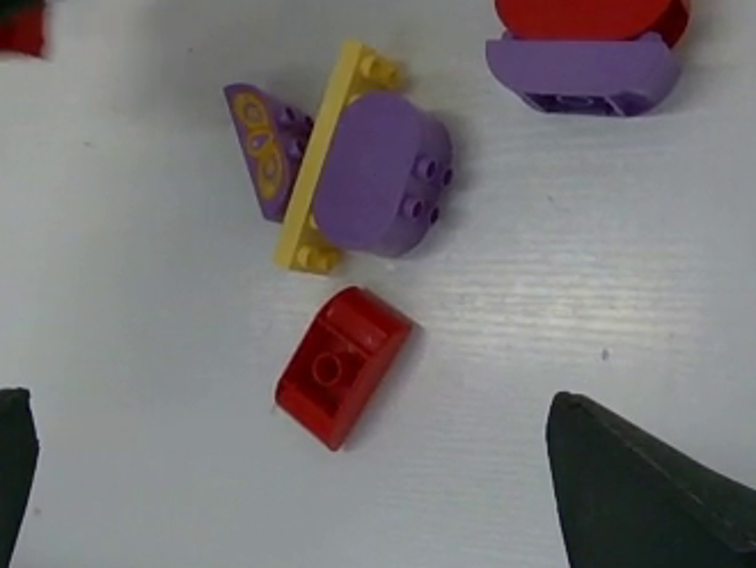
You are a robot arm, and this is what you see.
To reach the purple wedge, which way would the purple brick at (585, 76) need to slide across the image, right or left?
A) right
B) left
B) left
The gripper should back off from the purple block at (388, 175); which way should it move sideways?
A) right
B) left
B) left
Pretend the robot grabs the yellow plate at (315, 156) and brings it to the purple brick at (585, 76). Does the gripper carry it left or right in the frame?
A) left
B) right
B) right
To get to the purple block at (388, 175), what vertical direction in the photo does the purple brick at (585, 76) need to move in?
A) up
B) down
B) down
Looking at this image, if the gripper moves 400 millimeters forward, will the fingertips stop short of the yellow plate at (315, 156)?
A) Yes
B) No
B) No
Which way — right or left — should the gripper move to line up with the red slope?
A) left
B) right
B) right
